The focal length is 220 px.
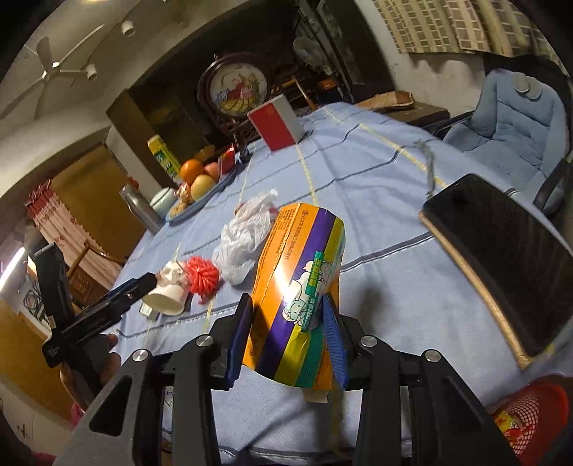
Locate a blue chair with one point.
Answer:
(509, 118)

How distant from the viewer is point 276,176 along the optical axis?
17.88 inches

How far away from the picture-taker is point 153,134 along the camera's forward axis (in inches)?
75.45

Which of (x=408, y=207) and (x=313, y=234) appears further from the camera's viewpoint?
(x=408, y=207)

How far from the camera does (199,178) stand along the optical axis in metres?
0.567

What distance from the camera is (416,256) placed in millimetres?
167

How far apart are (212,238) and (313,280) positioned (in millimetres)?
321

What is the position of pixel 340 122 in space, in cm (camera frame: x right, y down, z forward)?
(14.1, -32.7, 51.6)

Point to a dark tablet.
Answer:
[501, 265]

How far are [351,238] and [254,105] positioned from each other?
614 millimetres

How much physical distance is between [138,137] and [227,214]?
246.5 centimetres

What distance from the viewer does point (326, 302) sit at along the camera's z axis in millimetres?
110

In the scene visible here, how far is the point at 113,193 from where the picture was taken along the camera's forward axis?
1.853m

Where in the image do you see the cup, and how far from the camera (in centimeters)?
(167, 296), 26.6 centimeters

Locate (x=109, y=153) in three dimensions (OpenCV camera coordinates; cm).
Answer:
(-220.1, -111.5, 187.9)

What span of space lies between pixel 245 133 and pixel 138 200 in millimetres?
443

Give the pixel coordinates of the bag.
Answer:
[240,247]

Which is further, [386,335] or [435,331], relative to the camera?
[386,335]

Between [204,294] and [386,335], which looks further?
[204,294]

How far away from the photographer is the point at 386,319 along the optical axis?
0.144m

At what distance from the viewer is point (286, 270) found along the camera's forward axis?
117 mm

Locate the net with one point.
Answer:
(202,276)

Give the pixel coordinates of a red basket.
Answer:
(534,416)
